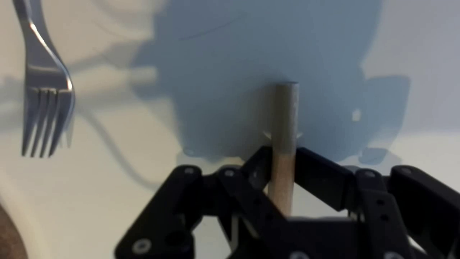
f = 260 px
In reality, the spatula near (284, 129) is 0.5 inches wide.
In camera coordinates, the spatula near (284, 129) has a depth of 5.7 inches.
